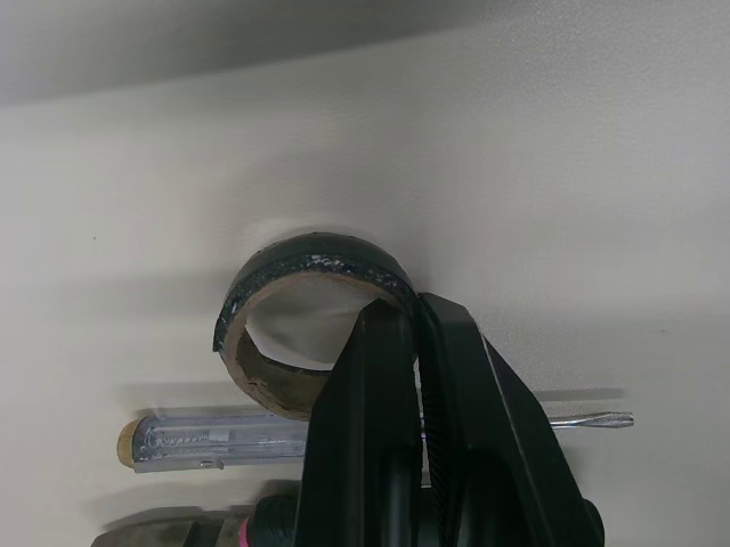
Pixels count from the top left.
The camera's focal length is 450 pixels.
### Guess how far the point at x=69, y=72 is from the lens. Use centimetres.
7.6 cm

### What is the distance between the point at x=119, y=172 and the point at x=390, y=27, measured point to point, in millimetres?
57 mm

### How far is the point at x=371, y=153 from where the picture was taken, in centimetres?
8.2 cm

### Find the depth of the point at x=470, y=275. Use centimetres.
9.4 cm

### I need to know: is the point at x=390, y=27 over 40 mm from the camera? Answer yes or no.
Yes

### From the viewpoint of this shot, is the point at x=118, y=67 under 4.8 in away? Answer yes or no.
Yes

